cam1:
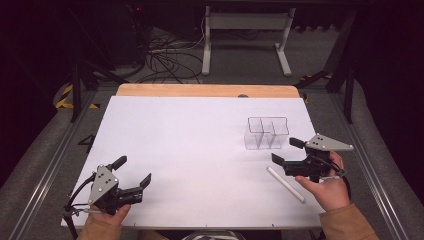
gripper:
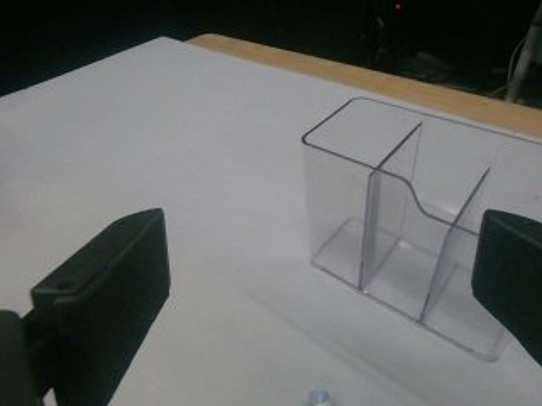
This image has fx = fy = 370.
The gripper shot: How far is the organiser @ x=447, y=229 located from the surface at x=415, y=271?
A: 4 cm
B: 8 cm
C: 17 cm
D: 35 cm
A
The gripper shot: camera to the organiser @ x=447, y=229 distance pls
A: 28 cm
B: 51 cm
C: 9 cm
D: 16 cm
D
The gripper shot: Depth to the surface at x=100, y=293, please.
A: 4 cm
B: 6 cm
B
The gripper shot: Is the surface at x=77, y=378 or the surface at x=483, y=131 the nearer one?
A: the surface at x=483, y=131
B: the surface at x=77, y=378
B
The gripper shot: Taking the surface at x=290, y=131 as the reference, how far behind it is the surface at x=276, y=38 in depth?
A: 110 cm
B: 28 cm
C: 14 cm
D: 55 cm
A
